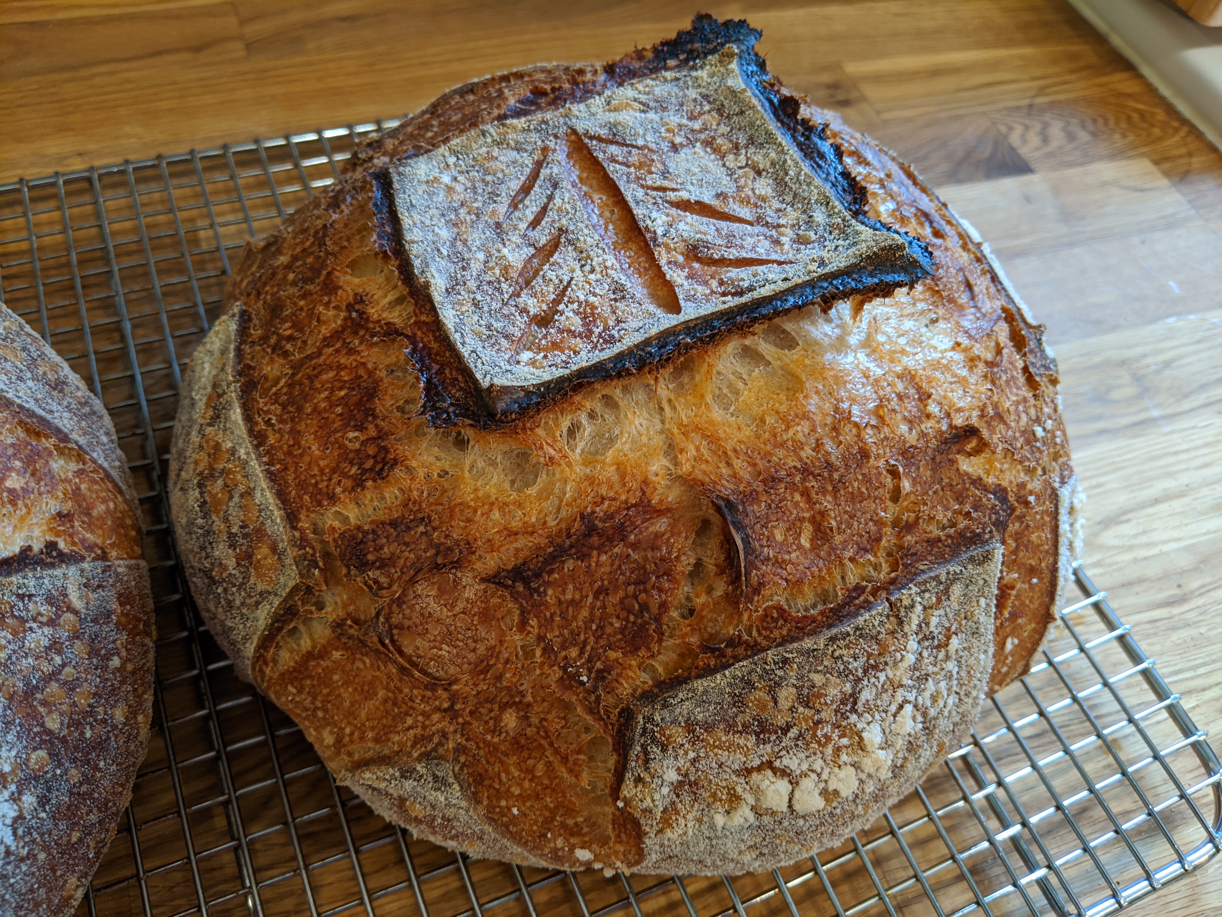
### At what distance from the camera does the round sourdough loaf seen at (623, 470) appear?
About 34.2cm

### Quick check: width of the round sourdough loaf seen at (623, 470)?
About 22.5cm

